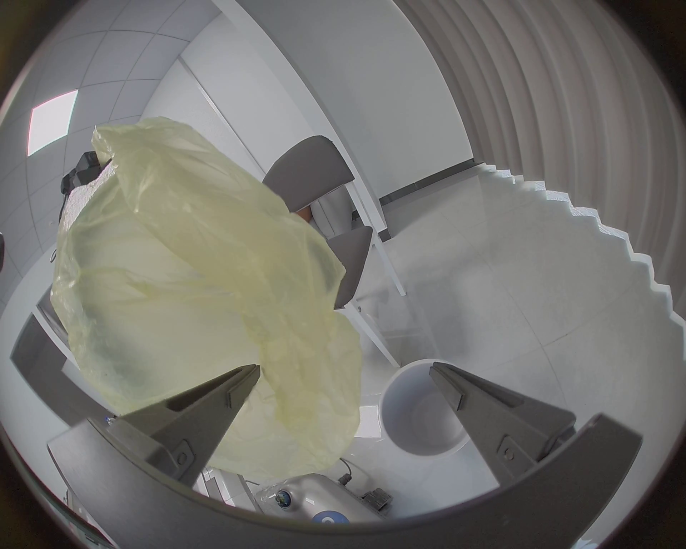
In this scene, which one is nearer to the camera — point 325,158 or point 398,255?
point 325,158

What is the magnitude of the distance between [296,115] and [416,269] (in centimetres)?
183.6

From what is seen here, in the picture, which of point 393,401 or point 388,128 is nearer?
point 393,401

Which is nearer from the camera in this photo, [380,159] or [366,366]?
[366,366]

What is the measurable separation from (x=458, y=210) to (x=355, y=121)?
48.77 inches

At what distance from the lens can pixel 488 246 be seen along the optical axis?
813 mm

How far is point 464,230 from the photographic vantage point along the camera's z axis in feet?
3.289

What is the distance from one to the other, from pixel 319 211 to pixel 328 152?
0.713 m

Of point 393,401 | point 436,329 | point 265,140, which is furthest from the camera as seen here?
point 265,140

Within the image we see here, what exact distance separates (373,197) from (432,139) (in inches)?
36.19

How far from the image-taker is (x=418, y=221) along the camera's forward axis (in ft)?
4.454

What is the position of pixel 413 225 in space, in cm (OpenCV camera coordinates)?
(55.0, -38.7, 135.1)

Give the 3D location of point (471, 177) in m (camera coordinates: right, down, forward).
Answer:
(1.222, -0.923, 1.405)

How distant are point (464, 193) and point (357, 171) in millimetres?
919

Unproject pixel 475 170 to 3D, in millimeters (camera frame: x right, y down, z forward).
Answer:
(1352, -1070, 1475)

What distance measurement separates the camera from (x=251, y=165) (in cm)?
180.5

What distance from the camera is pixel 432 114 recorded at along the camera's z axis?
50.89 inches

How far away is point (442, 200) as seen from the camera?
1381 millimetres

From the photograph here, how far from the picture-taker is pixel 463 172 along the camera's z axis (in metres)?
1.567

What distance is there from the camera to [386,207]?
187.5 cm

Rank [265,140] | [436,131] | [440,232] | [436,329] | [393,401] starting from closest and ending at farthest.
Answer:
[393,401] < [436,329] < [440,232] < [436,131] < [265,140]

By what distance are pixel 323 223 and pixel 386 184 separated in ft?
3.192

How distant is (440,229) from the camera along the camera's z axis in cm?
113.3
